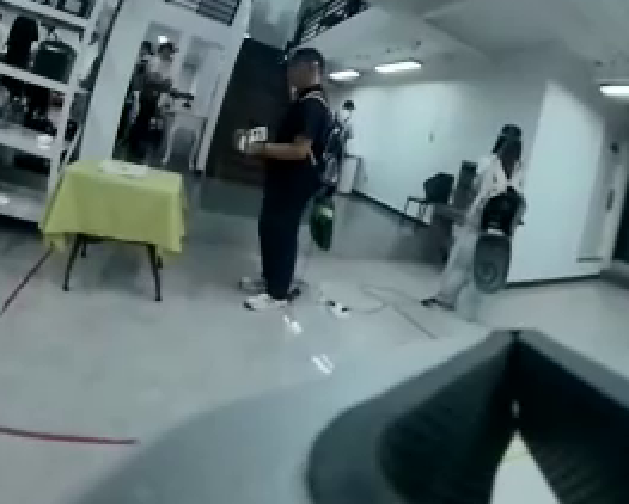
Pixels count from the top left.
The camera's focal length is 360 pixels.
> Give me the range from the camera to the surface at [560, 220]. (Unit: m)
3.59 meters.
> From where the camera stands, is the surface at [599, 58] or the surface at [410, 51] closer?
The surface at [599, 58].
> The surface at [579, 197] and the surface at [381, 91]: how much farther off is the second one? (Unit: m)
2.31 meters.
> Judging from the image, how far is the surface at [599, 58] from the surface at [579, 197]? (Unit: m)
1.82 meters.
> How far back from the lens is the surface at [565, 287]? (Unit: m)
3.80 meters.
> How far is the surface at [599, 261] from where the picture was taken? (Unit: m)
3.98 meters.
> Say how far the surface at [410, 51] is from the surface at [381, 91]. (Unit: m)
1.05 meters.
